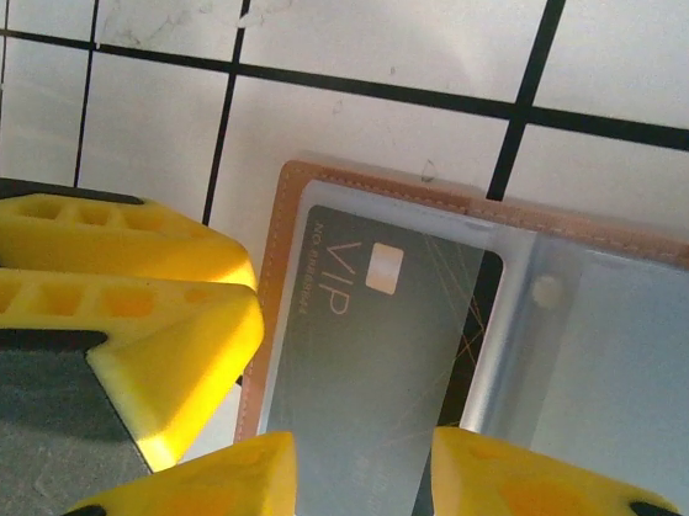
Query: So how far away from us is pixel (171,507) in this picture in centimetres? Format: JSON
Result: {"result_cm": 7.0}
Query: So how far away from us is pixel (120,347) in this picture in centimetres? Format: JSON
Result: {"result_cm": 8.4}
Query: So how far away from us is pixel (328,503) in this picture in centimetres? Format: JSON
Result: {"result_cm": 13.5}
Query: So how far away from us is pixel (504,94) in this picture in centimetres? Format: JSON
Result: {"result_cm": 11.0}
